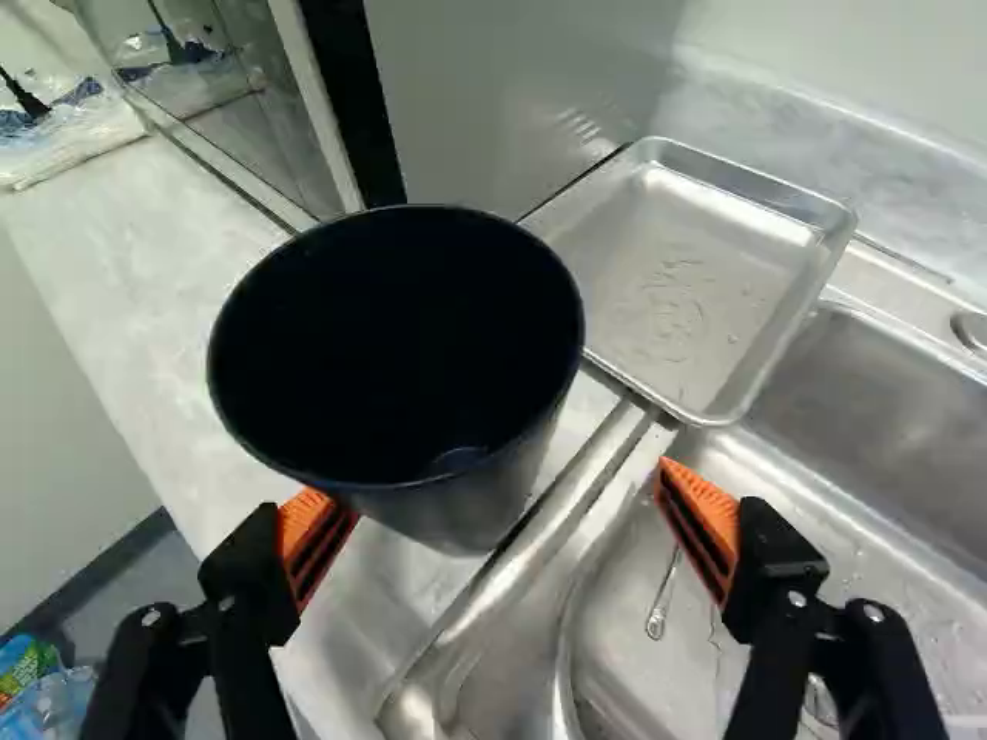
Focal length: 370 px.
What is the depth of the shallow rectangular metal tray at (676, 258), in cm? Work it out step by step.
Physical size ≈ 23.8 cm
Opposite edges: (568, 190), (795, 333)
Apparent size = sqrt((795 - 568)^2 + (333 - 190)^2) = 268 px
Distance from the camera = focal length * physical size / apparent size = 370 * 23.8 / 268 = 32.9 cm
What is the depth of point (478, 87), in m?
0.215
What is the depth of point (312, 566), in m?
0.133
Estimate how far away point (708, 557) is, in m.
0.133
